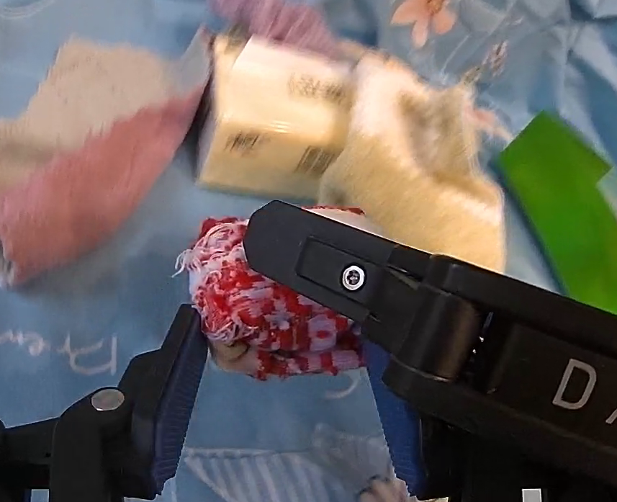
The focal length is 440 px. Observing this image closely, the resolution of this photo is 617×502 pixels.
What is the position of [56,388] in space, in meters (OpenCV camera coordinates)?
(-0.094, 0.055, 0.144)

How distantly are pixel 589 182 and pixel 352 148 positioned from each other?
23.7cm

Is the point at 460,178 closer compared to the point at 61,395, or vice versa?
the point at 61,395

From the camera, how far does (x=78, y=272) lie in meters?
0.18

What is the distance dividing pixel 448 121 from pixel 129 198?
0.17 metres

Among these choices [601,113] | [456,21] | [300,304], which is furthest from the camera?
[601,113]

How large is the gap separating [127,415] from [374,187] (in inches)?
6.62

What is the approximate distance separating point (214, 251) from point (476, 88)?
52.2 cm

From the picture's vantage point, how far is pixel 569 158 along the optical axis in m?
0.33

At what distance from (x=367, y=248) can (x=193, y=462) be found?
11.8cm

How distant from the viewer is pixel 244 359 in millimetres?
118

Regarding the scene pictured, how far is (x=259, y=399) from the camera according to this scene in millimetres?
180

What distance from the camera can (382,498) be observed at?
17.2 centimetres

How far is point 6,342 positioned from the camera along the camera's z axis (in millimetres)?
144

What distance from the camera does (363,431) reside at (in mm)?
190

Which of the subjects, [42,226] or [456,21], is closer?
[42,226]

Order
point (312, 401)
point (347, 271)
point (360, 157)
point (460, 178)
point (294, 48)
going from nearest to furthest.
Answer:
point (347, 271)
point (312, 401)
point (360, 157)
point (460, 178)
point (294, 48)

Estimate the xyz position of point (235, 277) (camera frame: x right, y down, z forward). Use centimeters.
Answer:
(-1.9, 0.7, 11.4)

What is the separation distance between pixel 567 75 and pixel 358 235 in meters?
0.67

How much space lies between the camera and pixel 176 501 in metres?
0.14

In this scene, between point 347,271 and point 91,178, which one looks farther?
point 91,178

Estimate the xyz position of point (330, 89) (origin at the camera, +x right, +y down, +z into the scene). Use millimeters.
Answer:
(13, -92, 244)

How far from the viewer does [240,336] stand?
0.370 ft
